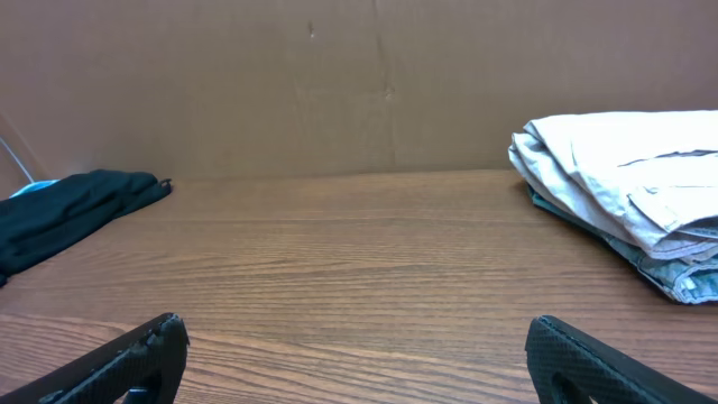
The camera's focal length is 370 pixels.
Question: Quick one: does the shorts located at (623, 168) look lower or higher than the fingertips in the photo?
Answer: Higher.

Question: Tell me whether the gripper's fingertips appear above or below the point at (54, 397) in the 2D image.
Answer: Above.

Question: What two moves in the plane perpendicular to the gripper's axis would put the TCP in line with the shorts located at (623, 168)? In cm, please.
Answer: 24.9 cm right, 4.2 cm down.

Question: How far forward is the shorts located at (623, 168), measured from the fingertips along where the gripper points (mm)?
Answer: Approx. 250 mm.

